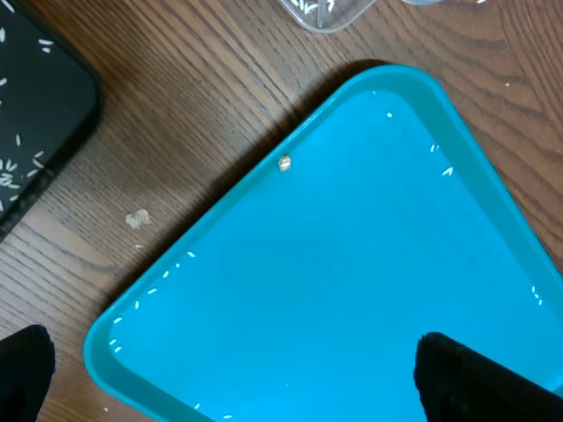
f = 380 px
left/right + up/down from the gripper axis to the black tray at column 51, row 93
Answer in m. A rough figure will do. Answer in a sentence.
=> It's 0.10 metres to the left and 0.04 metres up in the gripper's frame.
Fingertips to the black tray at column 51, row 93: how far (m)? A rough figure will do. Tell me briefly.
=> Estimated at 0.18 metres.
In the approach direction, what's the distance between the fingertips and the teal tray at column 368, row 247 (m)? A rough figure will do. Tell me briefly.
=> Something like 0.17 metres.
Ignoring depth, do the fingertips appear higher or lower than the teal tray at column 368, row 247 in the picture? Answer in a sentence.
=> In the picture, the fingertips appear lower than the teal tray at column 368, row 247.
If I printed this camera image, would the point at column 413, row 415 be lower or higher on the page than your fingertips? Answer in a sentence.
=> In the camera image, the point at column 413, row 415 appears lower than the fingertips.
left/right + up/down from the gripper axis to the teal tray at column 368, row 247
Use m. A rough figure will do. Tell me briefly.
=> You'd move 0.10 metres to the right and 0.07 metres down.
